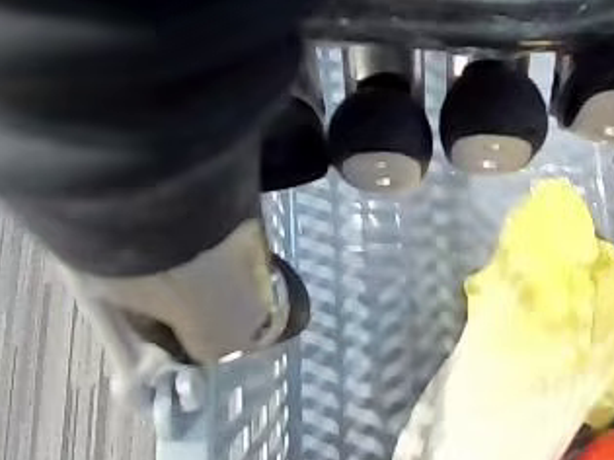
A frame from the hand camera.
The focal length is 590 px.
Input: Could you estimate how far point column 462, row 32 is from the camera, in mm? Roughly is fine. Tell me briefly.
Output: 79 mm.
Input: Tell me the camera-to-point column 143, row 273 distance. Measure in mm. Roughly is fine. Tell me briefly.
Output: Around 78 mm.
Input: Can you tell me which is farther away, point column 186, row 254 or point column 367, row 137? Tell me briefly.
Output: Point column 367, row 137, I'd say.
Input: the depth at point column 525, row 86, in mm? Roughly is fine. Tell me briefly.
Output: Depth: 93 mm.
